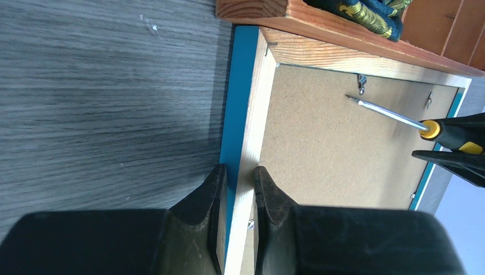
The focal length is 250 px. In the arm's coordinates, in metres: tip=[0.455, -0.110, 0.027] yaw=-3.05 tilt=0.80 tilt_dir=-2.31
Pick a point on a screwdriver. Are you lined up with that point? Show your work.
Screwdriver: at (455, 138)
Where the gripper would land if it went straight down: (230, 163)
Offset right in the image ≈ 0.214 m
Offset up in the image ≈ -0.012 m (measured in the arm's xy plane; from this camera angle, the point appears above the landing spot)
Image right, in the arm's axes = (cos(yaw), sin(yaw)) = (cos(-3.05), sin(-3.05)) = (-0.996, -0.091)
Image up, in the arm's axes = (-sin(yaw), cos(yaw)) = (0.091, -0.996)
Move = offset right × image right + offset up × image up = 0.214 × (-0.996, -0.091) + (-0.012) × (0.091, -0.996) = (-0.214, -0.008) m
New position = tip + move = (0.455, -0.110) + (-0.214, -0.008) = (0.241, -0.118) m
Distance to move = √((-0.214)² + (-0.008)²) = 0.214 m
Lined up (within 0.02 m)? 0.214 ≥ 0.02, so no
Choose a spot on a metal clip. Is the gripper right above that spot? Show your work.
Metal clip: at (361, 77)
Where the gripper would land if it went straight down: (230, 163)
Offset right in the image ≈ 0.121 m
Offset up in the image ≈ 0.046 m
Image right, in the arm's axes = (cos(yaw), sin(yaw)) = (cos(-3.05), sin(-3.05)) = (-0.996, -0.091)
Image up, in the arm's axes = (-sin(yaw), cos(yaw)) = (0.091, -0.996)
Move = offset right × image right + offset up × image up = 0.121 × (-0.996, -0.091) + 0.046 × (0.091, -0.996) = (-0.116, -0.057) m
New position = tip + move = (0.455, -0.110) + (-0.116, -0.057) = (0.339, -0.167) m
Distance to move = √((-0.116)² + (-0.057)²) = 0.129 m
Lined up (within 0.02 m)? 0.129 ≥ 0.02, so no
